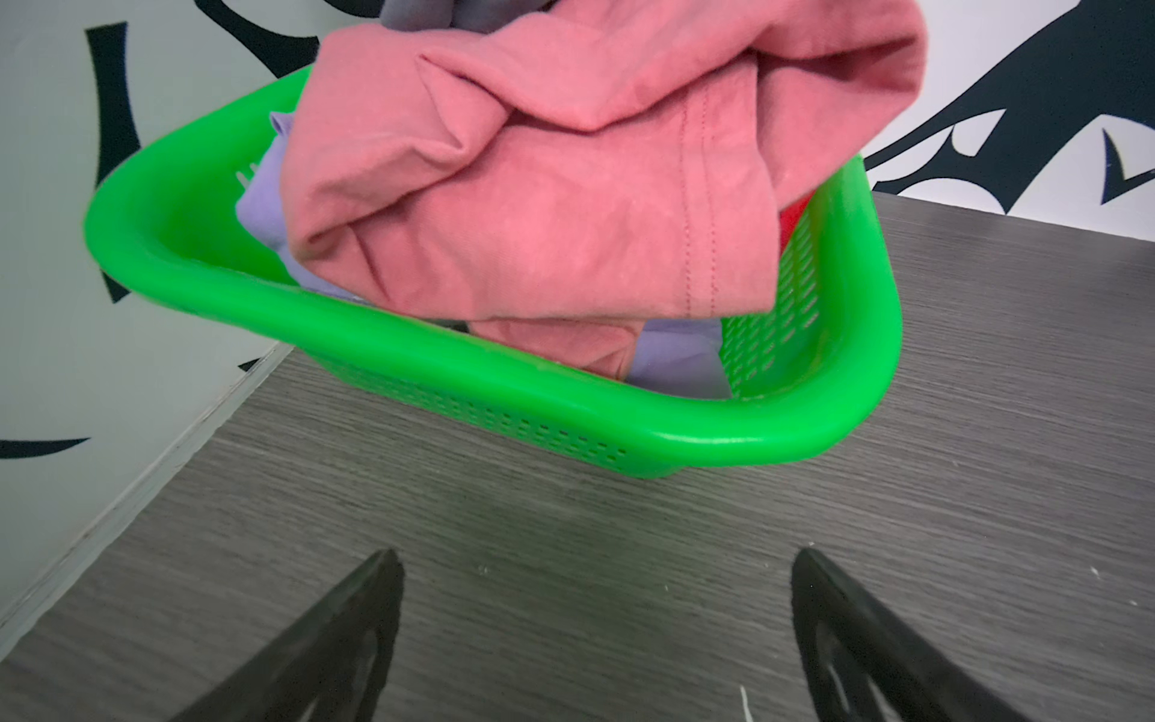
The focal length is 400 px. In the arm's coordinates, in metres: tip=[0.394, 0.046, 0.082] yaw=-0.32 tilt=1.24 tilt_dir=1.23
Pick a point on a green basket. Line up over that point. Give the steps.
Green basket: pixel (791, 412)
Spot straight below the gripper: (575, 646)
Gap right in the picture ≈ 0.048 m
Gap up in the picture ≈ 0.027 m
Picture right, in the arm's axes = (cos(yaw), sin(yaw)) = (cos(-0.32), sin(-0.32)) = (0.949, -0.315)
Picture up, in the arm's axes = (-sin(yaw), cos(yaw)) = (0.315, 0.949)
Move = gap right · picture right + gap up · picture up = 0.048 · (0.949, -0.315) + 0.027 · (0.315, 0.949) = (0.054, 0.011) m
New position = tip + move = (0.394, 0.046) + (0.054, 0.011) = (0.448, 0.057) m
Distance to move = √(0.054² + 0.011²) = 0.055 m
Lined up before moving (within 0.02 m)? 0.055 ≥ 0.02, so no
